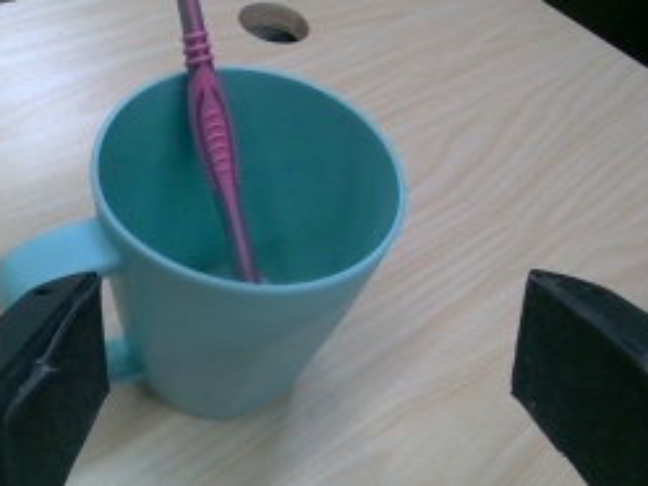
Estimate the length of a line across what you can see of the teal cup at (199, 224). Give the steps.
Physical span ~ 8.1 cm
Endpoints: (95, 146), (333, 325)
Apparent span = sqrt((333 - 95)**2 + (325 - 146)**2) = 298 px
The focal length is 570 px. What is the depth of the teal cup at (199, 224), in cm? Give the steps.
Distance = focal length * physical span / apparent span = 570 * 8.1 / 298 = 15.5 cm
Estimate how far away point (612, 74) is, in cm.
42.8
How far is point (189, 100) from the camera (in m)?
0.174
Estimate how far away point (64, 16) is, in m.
0.352
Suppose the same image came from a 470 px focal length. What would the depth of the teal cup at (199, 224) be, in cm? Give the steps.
Distance = focal length * physical span / apparent span = 470 * 8.1 / 298 = 12.8 cm
